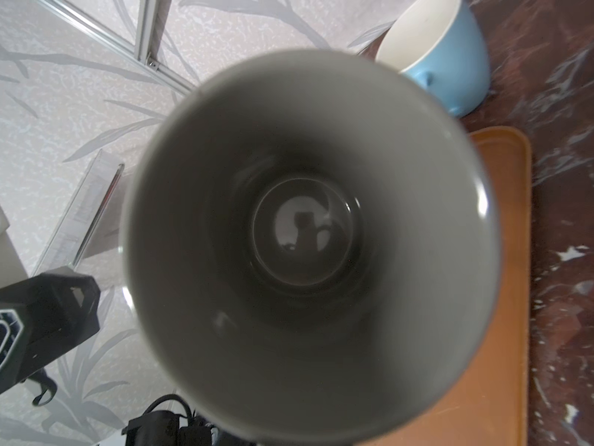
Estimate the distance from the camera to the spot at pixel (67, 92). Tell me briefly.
I'd say 60.0 centimetres.

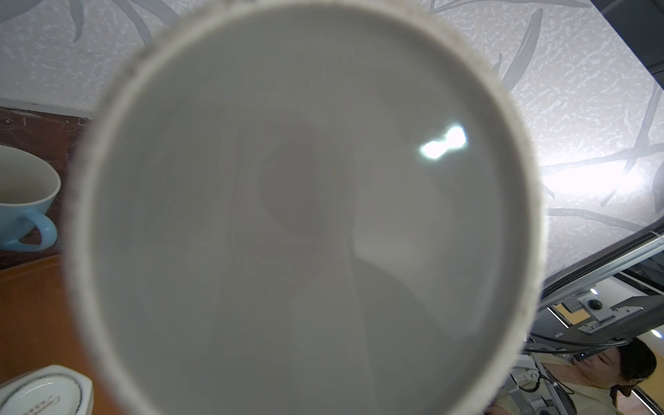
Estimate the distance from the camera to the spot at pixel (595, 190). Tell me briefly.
I'd say 57.0 centimetres.

